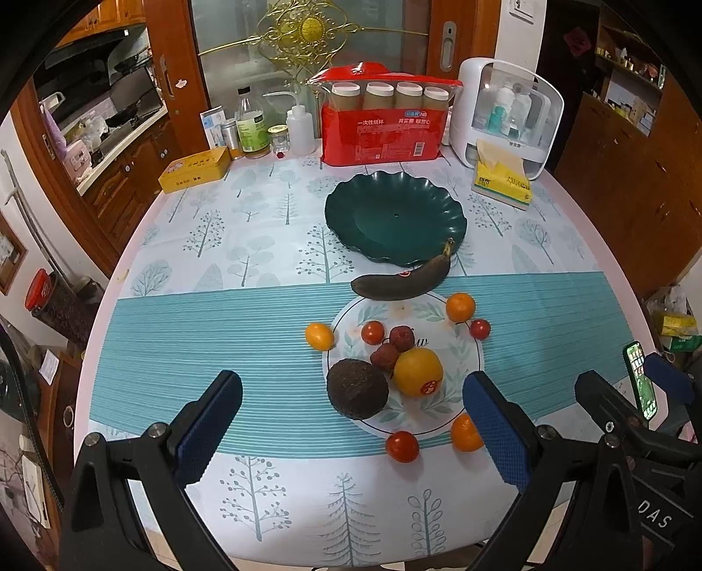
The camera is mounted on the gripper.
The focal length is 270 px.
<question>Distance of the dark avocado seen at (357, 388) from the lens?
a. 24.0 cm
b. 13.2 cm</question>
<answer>a</answer>
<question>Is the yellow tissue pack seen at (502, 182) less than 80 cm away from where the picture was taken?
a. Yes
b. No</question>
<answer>a</answer>
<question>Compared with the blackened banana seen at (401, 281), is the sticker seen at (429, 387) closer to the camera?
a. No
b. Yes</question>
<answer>b</answer>
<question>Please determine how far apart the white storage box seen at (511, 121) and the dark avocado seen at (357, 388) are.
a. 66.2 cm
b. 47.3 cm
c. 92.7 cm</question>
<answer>a</answer>
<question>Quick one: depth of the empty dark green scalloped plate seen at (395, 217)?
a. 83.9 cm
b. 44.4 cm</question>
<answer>b</answer>
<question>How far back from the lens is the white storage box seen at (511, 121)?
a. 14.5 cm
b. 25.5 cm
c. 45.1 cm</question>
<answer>c</answer>
